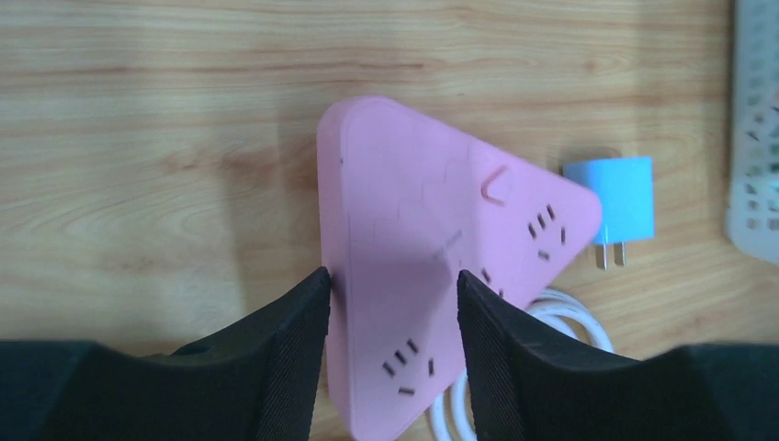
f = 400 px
> From the camera's viewpoint, would 'go right of the white power strip seen at column 753, row 211' be a good hint for finding the charger seen at column 617, row 176?
no
> If each half of the frame held a separate inventory, which half's inventory, left or right, would be missing the charger seen at column 617, row 176?
left
